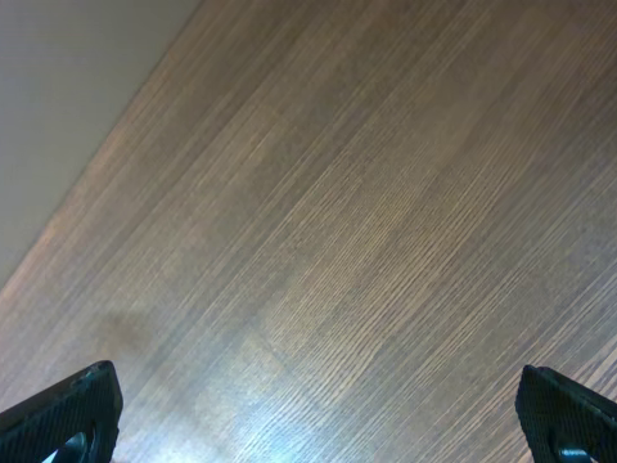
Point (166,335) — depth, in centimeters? Estimated at 41.2 centimeters.
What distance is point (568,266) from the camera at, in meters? 0.292 meters, roughly.
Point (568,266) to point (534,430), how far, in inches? Just about 9.8 inches.
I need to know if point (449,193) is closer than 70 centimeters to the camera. yes
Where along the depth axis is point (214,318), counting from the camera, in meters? Looks like 0.395 meters.
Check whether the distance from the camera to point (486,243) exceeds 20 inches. no
